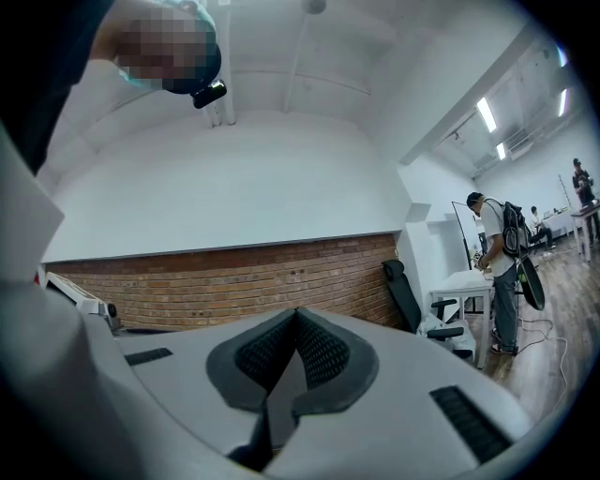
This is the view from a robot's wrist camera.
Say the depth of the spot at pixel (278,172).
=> Around 45.8 inches
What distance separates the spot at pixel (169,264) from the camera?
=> Around 34.8 inches
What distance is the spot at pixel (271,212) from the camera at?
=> Around 40.9 inches
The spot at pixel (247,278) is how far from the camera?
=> Around 39.1 inches
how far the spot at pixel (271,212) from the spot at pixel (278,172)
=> Around 15.7 inches
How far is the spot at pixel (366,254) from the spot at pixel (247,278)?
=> Around 42.0 inches
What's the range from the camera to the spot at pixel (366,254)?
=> Around 49.4 inches
